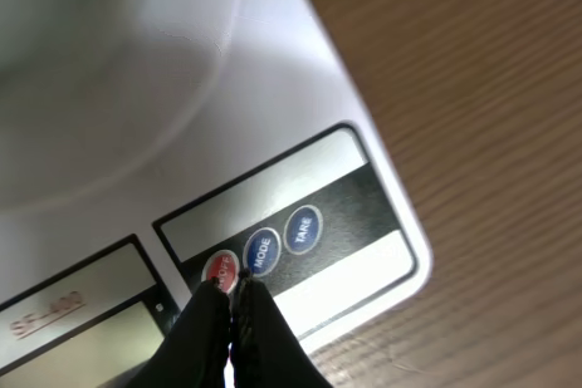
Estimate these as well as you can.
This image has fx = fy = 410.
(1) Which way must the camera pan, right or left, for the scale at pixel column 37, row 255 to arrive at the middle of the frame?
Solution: left
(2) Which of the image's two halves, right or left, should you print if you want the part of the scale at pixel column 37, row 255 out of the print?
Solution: right
